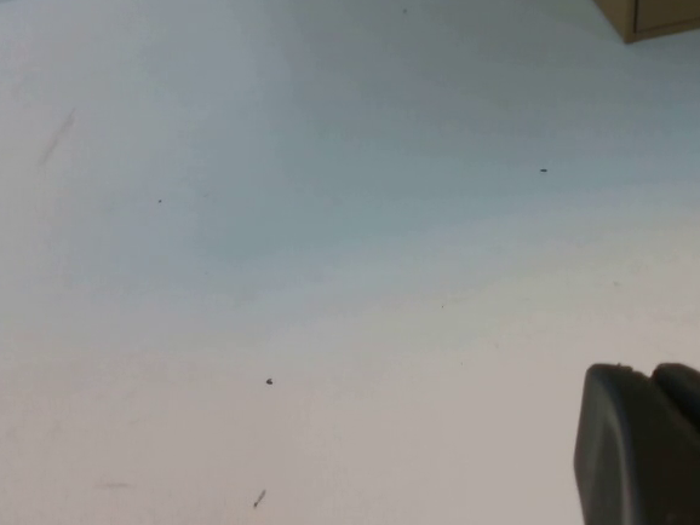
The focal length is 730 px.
**The spot at (308, 160) is how far from the camera?
A) 13.5 centimeters B) 23.1 centimeters C) 39.6 centimeters D) 67.9 centimeters**
C) 39.6 centimeters

**The spot at (548, 27) is how far from the camera?
A) 189.3 centimeters B) 45.4 centimeters C) 22.3 centimeters D) 92.7 centimeters**
B) 45.4 centimeters

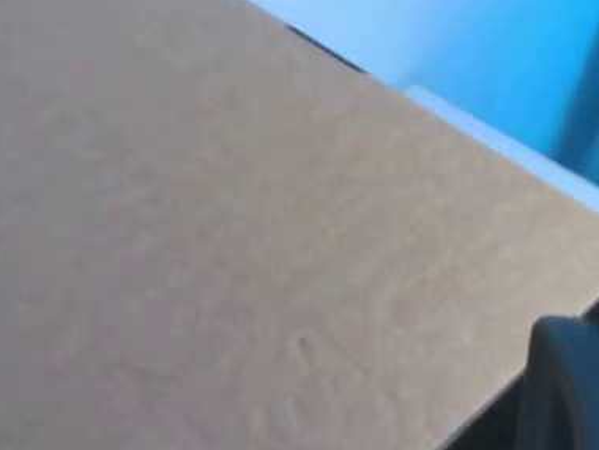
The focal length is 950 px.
**The flat brown cardboard panel near (185, 239) is how far from the camera?
A) 39.1 centimeters B) 55.6 centimeters**
A) 39.1 centimeters

**The spot at (229, 302) is how far from the camera?
A) 37.1 centimeters B) 77.1 centimeters**
A) 37.1 centimeters

